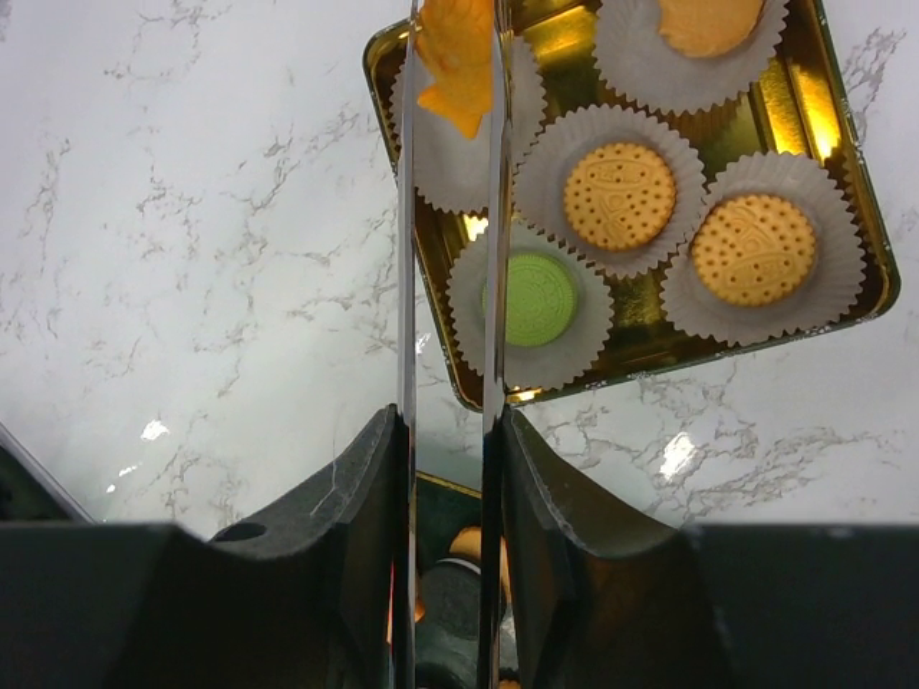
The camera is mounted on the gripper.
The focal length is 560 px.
would 13cm of forward travel leave the gripper short of the orange shaped cookie at [697, 27]
Return a boolean. -> True
Tell me how far into the scene the green cookie at [540, 286] sits, measured from the camera. (in centimetres) -> ~26.6cm
L/R offset to the orange shaped cookie at [697, 27] from the tips? (in centimetres) -> 10.4cm right
Whether the green cookie at [540, 286] is to the gripper's right. Return a boolean. -> True
